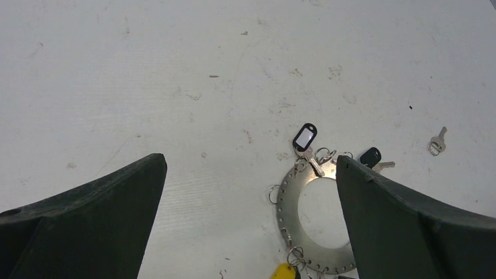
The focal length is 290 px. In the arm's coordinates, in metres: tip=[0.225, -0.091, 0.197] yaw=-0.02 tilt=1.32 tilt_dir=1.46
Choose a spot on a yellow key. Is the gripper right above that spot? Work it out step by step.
Yellow key: pixel (283, 270)
Spot straight below the gripper: (202, 210)
Offset right in the image ≈ 0.092 m
Offset up in the image ≈ -0.059 m
Image right, in the arm's axes = (cos(yaw), sin(yaw)) = (cos(-0.02), sin(-0.02)) = (1.000, -0.020)
Image up, in the arm's axes = (-sin(yaw), cos(yaw)) = (0.020, 1.000)
Move = offset right × image right + offset up × image up = 0.092 × (1.000, -0.020) + (-0.059) × (0.020, 1.000) = (0.091, -0.061) m
Goal = tip + move = (0.225, -0.091) + (0.091, -0.061) = (0.316, -0.152) m
Length of the move = √(0.091² + (-0.061)²) = 0.110 m
Lined up (within 0.02 m)? 0.110 ≥ 0.02, so no
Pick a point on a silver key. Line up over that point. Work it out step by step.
Silver key: pixel (437, 146)
Spot straight below the gripper: (202, 210)
Offset right in the image ≈ 0.361 m
Offset up in the image ≈ 0.115 m
Image right, in the arm's axes = (cos(yaw), sin(yaw)) = (cos(-0.02), sin(-0.02)) = (1.000, -0.020)
Image up, in the arm's axes = (-sin(yaw), cos(yaw)) = (0.020, 1.000)
Move = offset right × image right + offset up × image up = 0.361 × (1.000, -0.020) + 0.115 × (0.020, 1.000) = (0.363, 0.108) m
Goal = tip + move = (0.225, -0.091) + (0.363, 0.108) = (0.588, 0.017) m
Length of the move = √(0.363² + 0.108²) = 0.379 m
Lined up before the move (within 0.02 m)? 0.379 ≥ 0.02, so no
